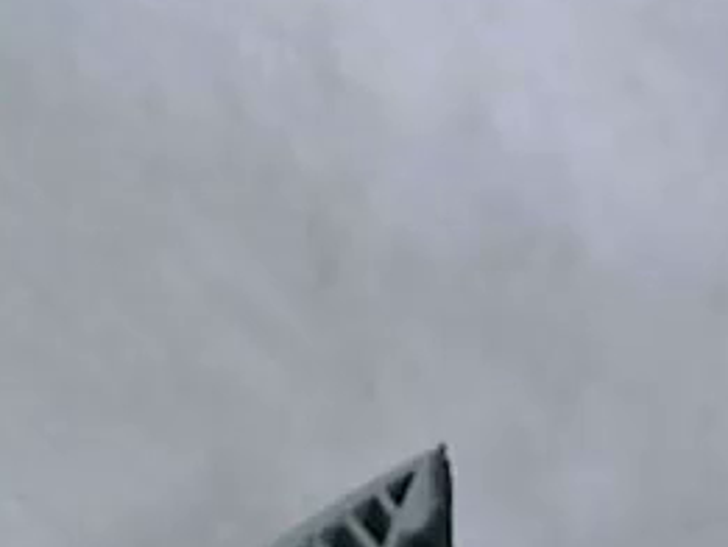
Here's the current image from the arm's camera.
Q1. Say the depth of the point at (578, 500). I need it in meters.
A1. 0.143

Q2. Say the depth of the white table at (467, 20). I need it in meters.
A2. 0.141

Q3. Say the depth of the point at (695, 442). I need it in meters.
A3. 0.140

